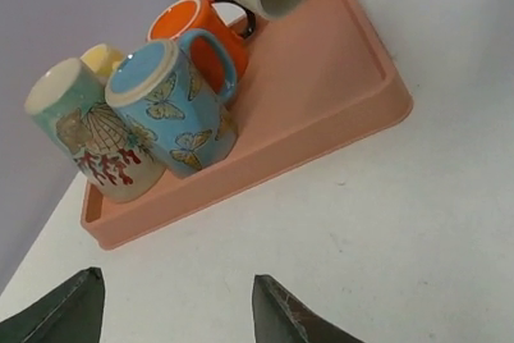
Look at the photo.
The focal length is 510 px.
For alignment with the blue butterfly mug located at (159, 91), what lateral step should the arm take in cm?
left by 2.8
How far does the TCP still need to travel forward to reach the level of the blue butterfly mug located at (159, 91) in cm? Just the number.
28.4
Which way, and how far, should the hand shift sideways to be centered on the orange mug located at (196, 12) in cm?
right by 0.3
